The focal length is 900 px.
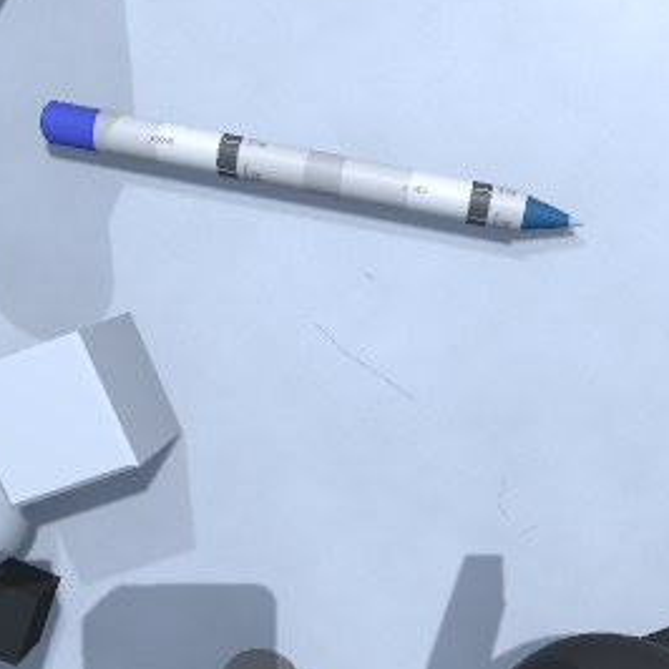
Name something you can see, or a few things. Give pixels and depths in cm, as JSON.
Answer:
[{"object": "pen", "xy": [298, 169], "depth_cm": 22.8}, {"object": "cube", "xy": [69, 411], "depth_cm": 22.2}]

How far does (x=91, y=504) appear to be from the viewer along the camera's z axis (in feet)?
0.867

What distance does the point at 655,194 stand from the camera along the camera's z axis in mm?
225

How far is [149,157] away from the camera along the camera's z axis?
0.236 metres

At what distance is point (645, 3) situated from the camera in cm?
21.9
